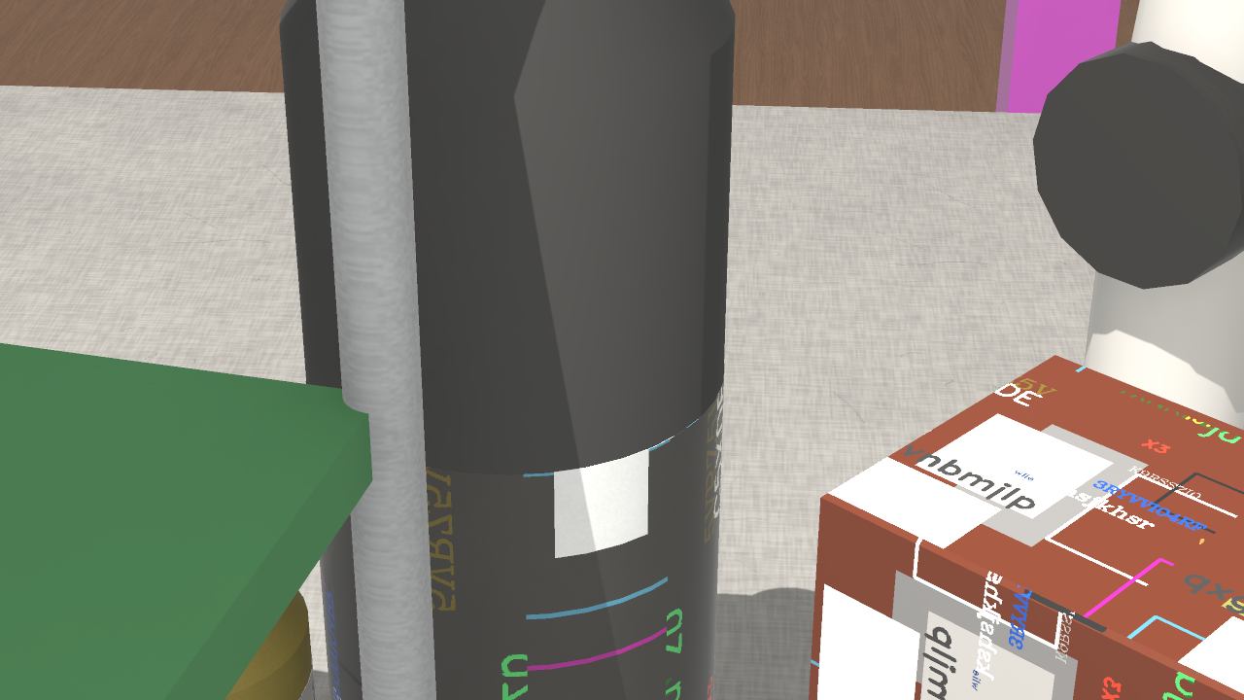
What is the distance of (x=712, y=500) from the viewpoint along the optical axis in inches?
17.50

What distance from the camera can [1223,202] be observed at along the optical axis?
1.771ft

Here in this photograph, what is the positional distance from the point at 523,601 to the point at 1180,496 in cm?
14.8

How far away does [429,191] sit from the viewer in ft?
1.246

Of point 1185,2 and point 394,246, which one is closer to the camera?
point 394,246

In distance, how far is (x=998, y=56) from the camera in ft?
10.378

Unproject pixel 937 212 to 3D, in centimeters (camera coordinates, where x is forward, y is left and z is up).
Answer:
(88.5, -13.3, 5.8)

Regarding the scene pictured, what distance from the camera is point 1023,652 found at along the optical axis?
0.301 metres

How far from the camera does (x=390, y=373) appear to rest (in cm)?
36.2

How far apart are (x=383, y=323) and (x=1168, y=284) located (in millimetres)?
276

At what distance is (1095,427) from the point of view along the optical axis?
13.28 inches

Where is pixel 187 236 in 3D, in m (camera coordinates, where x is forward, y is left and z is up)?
(0.860, 0.178, 0.046)

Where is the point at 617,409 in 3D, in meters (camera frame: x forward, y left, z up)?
(0.406, 0.001, -0.012)

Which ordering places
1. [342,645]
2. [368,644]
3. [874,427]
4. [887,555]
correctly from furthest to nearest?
[874,427]
[342,645]
[368,644]
[887,555]

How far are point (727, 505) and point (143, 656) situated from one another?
1.295ft

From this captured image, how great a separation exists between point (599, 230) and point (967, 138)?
1.956 feet

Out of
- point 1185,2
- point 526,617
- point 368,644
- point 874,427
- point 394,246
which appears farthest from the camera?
point 874,427

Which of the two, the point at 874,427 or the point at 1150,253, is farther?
the point at 874,427

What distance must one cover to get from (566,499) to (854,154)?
55.3cm

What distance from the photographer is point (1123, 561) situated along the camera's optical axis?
0.304 meters

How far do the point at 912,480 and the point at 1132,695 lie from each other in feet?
0.165

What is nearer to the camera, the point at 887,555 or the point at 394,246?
the point at 887,555

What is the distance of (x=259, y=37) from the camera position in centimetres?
322.1
